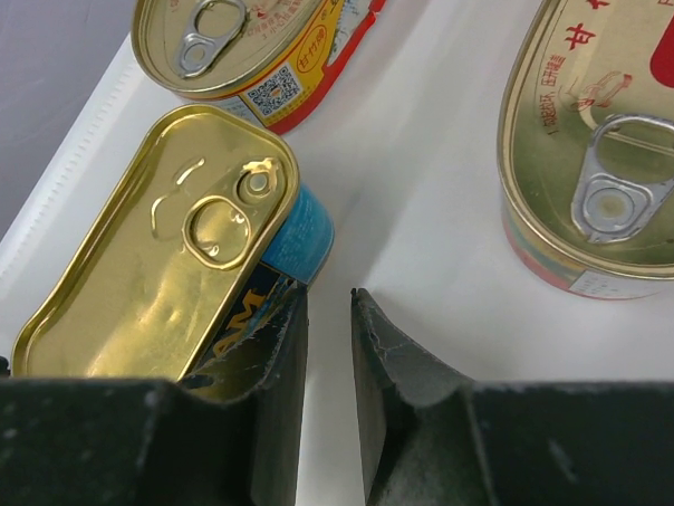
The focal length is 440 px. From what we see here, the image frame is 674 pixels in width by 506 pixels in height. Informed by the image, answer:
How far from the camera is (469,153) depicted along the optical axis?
0.152 metres

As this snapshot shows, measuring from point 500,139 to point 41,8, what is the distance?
20.57 inches

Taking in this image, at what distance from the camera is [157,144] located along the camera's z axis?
128 mm

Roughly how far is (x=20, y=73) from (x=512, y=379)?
543 mm

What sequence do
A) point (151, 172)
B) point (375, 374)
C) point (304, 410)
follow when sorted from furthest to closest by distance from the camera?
point (304, 410)
point (151, 172)
point (375, 374)

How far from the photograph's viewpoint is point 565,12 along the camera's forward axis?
0.371 ft

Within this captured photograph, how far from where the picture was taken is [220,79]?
0.465 feet

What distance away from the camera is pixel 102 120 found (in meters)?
0.202

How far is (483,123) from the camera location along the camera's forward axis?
0.500 ft

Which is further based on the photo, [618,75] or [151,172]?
[151,172]

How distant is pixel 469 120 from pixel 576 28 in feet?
0.154

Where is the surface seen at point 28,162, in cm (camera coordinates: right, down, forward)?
(-35.2, -10.3, 48.9)

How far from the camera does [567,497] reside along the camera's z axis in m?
0.029

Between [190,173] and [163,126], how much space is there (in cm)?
1.9

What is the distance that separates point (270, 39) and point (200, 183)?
5.7 centimetres

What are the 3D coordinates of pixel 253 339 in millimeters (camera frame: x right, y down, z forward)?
(-19, 20, 99)

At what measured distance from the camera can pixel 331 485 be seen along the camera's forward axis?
0.140 metres

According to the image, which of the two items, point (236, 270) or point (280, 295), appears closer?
point (236, 270)

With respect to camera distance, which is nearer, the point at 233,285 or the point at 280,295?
the point at 233,285

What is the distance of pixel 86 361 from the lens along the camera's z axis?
0.116 metres

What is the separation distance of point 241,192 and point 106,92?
0.136 m

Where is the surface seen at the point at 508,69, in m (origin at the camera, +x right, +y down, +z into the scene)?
(0.061, -0.065, 0.154)

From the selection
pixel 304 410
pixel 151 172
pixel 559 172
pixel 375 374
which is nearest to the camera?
pixel 375 374
